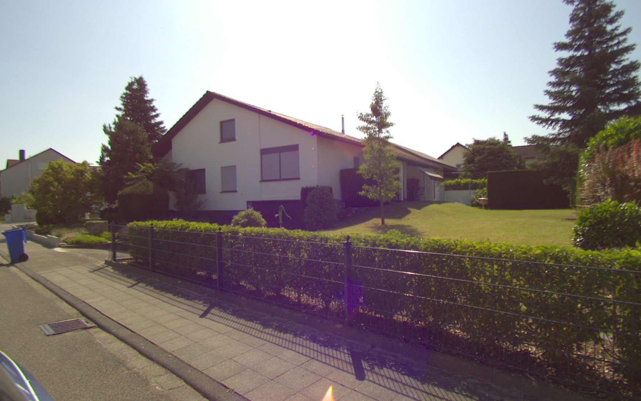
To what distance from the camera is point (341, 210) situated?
1689 cm

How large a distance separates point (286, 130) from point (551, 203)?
717 inches

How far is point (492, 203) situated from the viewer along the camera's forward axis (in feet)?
84.6

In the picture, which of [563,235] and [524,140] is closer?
[563,235]

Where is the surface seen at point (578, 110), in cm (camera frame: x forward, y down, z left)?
(1483, -353, -1039)

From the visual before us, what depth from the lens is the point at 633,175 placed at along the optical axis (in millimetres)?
5351

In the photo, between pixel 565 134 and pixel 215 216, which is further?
pixel 215 216

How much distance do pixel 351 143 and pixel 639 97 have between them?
11158mm

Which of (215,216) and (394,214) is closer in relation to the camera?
(394,214)

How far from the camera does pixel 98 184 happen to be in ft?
63.7

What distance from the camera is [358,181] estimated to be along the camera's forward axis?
59.2ft

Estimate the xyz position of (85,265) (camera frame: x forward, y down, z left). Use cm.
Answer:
(878, 156, 581)

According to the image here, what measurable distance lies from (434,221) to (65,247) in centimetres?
1367

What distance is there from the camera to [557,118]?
14733 mm

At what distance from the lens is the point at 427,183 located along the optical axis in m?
26.6

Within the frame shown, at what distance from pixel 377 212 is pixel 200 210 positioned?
10.6 metres

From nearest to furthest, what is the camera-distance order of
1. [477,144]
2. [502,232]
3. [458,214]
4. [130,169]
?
[502,232] < [458,214] < [130,169] < [477,144]

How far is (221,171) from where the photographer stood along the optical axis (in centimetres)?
2034

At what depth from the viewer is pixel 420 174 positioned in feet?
88.4

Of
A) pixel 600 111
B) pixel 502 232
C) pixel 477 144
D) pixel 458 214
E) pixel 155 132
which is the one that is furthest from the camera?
pixel 477 144

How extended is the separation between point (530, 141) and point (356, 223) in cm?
756

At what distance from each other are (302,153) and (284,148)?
1.16 meters

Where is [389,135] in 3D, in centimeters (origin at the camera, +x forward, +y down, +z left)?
(1383, -240, -263)
